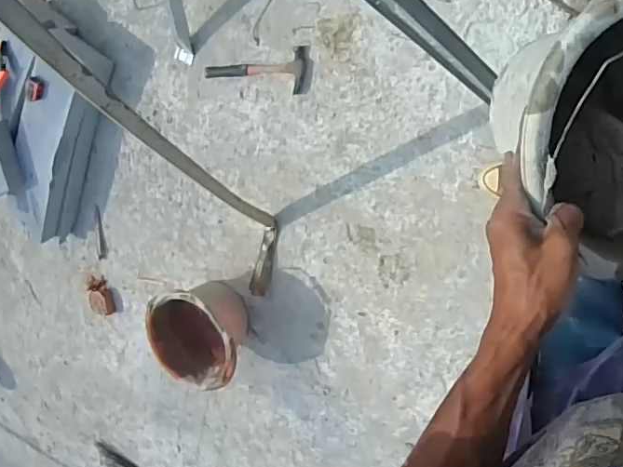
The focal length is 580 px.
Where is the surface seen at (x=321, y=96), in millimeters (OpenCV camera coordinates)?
(15, -322, 1350)

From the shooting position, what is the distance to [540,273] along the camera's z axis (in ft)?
1.188

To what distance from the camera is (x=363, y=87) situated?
51.47 inches

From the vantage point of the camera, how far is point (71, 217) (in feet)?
5.941

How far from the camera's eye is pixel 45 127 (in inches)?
61.17

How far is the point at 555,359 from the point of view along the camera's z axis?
0.570m

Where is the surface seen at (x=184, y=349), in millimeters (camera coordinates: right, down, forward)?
(-392, 330, 1647)

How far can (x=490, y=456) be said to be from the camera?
0.375m

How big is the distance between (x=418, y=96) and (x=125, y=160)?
903 millimetres

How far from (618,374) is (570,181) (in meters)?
0.202

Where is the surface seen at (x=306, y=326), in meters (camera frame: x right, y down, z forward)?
(-0.022, 0.259, 1.616)

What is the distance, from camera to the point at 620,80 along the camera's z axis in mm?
504

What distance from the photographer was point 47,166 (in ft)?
5.228

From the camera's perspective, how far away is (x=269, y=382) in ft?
5.730
